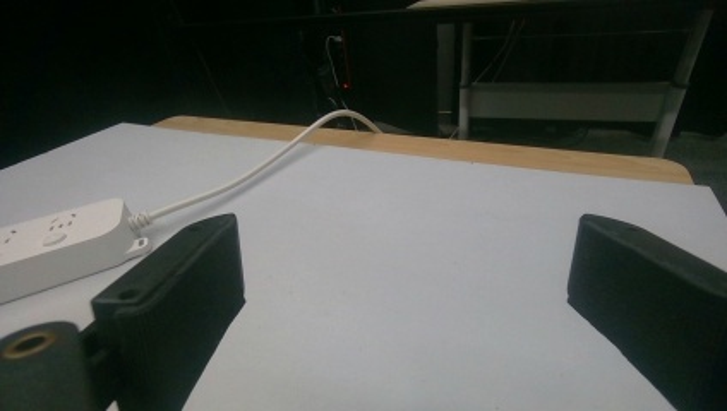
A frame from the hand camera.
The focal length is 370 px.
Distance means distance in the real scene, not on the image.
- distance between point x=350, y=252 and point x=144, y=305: 23.1 centimeters.
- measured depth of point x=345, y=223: 32.0 centimeters.
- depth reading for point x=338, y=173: 40.1 centimeters.
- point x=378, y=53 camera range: 189.1 centimeters.
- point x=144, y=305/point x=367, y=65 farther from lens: Point x=367, y=65.
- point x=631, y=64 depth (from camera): 181.3 centimeters.
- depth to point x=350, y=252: 28.6 centimeters.
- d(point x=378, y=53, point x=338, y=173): 166.5 centimeters.
